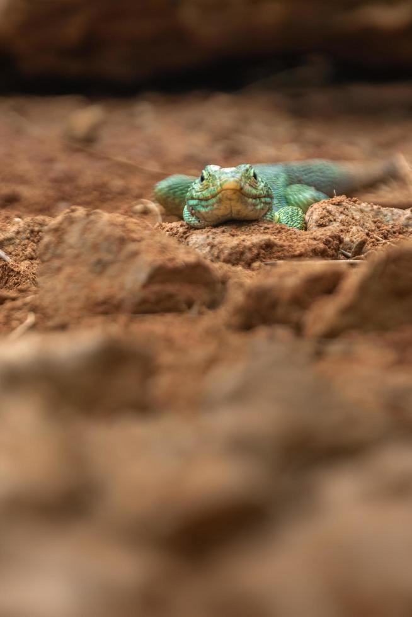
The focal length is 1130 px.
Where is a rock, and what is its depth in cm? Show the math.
Pixel: (118, 269)
Opposite edges: (40, 258), (221, 283)
Span in the image = √((221 - 40)² + (283 - 258)²) = 183 px
Physical span ≈ 5.5 cm
Distance = focal length × physical span / span in the image = 1130 × 5.5 / 183 = 34.0 cm
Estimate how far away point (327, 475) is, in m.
0.27
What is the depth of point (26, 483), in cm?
26.4
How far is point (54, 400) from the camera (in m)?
0.28
